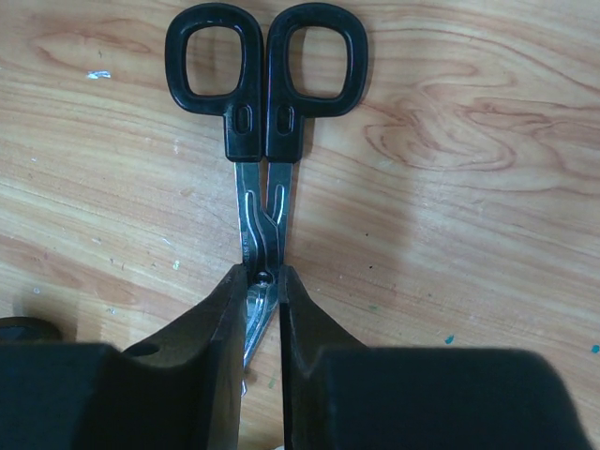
How big is the depth gap between point <270, 428> and point <328, 158> (millimetres)? -> 38 mm.
How far from the camera would you say point <338, 237> is (millimetres)? -> 144 mm.
How far is point <552, 231> from me, looking through this camera (millimetres)? -> 130 mm.
Is point <516, 281> at less than 200 mm from the camera? -> Yep.
